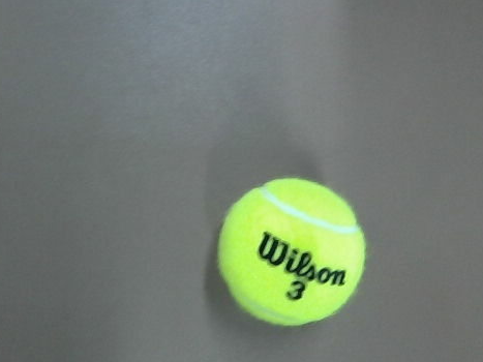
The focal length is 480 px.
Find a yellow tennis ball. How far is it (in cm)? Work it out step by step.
Position in the image: (291, 238)
Opposite edges: (259, 187), (324, 317)
Apparent size = √((324 - 259)² + (317 - 187)²) = 145 px
True size ≈ 6.5 cm
Depth = focal length × true size / apparent size = 480 × 6.5 / 145 = 21.5 cm
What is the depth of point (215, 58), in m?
0.276
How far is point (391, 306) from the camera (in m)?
0.271
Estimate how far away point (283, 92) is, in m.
0.279
